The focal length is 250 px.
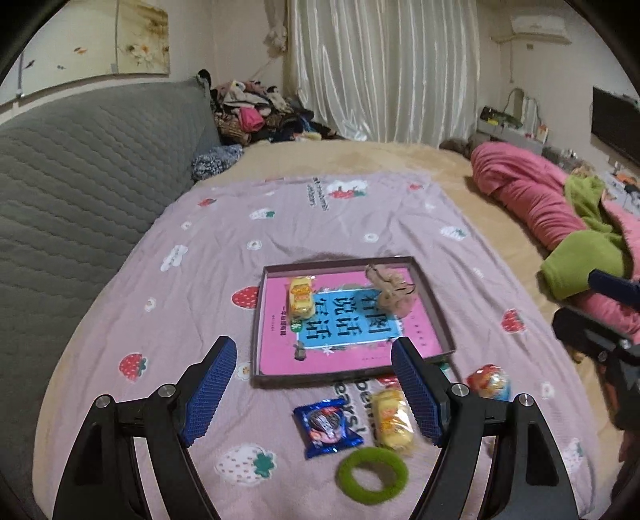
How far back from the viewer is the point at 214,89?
1.487 meters

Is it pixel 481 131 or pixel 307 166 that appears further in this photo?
pixel 481 131

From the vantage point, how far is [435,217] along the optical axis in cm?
63.8

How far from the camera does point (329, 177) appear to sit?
2.847 feet

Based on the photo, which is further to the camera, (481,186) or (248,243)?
(481,186)

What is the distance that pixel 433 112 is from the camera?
6.911ft

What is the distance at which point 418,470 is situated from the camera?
21.1 centimetres

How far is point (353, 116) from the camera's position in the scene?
6.803 feet

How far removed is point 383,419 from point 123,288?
1.963 feet

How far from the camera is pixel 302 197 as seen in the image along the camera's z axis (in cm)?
74.6

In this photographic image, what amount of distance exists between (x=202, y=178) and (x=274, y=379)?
3.550ft

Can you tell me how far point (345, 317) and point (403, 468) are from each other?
262mm

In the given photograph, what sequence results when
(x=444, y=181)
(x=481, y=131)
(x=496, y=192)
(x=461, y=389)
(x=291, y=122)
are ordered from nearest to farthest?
(x=461, y=389) → (x=496, y=192) → (x=444, y=181) → (x=291, y=122) → (x=481, y=131)

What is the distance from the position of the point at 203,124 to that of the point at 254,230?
3.491ft

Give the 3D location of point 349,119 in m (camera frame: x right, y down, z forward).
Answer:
(0.327, -1.523, 2.088)

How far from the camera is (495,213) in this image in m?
0.693

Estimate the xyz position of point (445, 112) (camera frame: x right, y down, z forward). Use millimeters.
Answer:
(1493, -1865, 2107)

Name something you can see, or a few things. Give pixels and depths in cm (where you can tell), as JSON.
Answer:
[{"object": "shallow brown box", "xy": [434, 308], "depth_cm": 39.6}, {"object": "beige hair tie", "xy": [394, 292]}, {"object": "yellow snack pack", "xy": [300, 300], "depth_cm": 41.3}, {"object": "grey headboard", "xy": [80, 192]}, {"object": "green scrunchie", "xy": [372, 474], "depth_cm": 21.8}, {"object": "blue cookie pack", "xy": [326, 428], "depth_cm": 26.0}]
